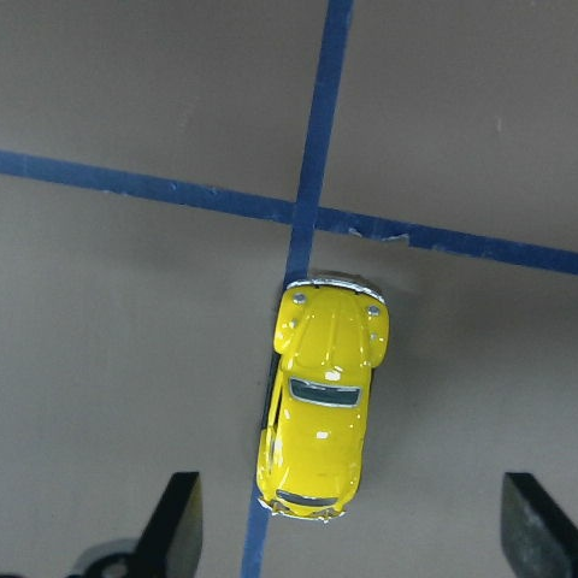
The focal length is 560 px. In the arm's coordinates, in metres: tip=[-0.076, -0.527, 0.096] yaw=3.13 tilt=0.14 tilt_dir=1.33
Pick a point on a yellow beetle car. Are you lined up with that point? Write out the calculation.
Yellow beetle car: at (330, 342)
Spot straight below the gripper: (341, 400)
Error right in the picture ~ -0.004 m
Error up in the picture ~ 0.022 m
Picture right, in the arm's axes = (cos(yaw), sin(yaw)) = (cos(3.13), sin(3.13)) = (-1.000, 0.012)
Picture up, in the arm's axes = (-sin(yaw), cos(yaw)) = (-0.012, -1.000)
Move = error right * picture right + error up * picture up = -0.004 * (-1.000, 0.012) + 0.022 * (-0.012, -1.000) = (0.004, -0.022) m
Goal = tip + move = (-0.076, -0.527) + (0.004, -0.022) = (-0.072, -0.549) m
Distance to move = sqrt(0.004**2 + (-0.022)**2) = 0.022 m
Lined up (within 0.02 m)? 0.022 >= 0.02, so no
